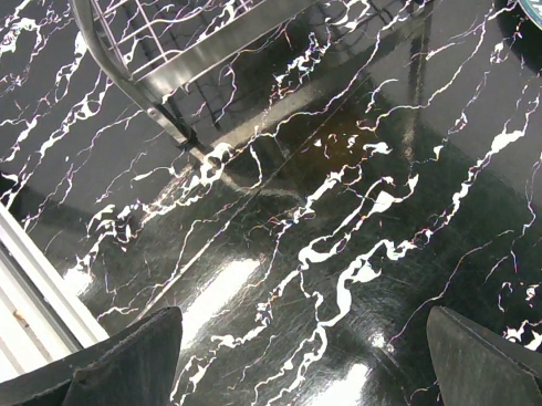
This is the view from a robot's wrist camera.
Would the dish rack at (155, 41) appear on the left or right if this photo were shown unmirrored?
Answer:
left
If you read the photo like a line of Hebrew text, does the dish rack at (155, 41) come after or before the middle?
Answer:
after
